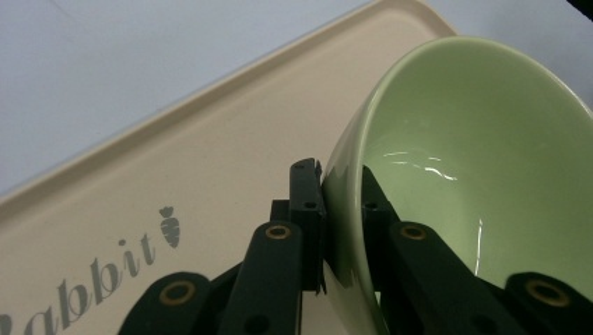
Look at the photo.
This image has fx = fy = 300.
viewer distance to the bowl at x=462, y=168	14 centimeters
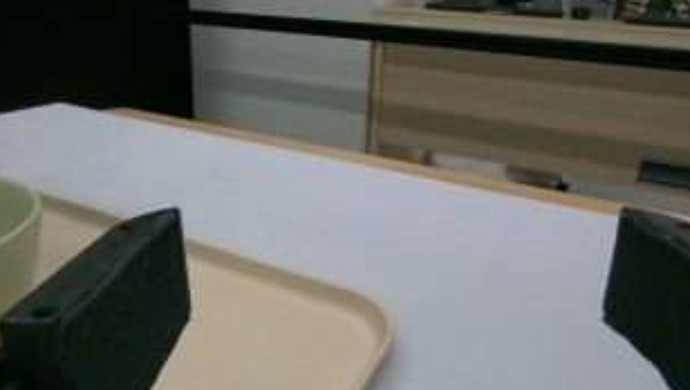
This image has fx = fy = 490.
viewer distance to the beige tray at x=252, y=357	23 centimeters
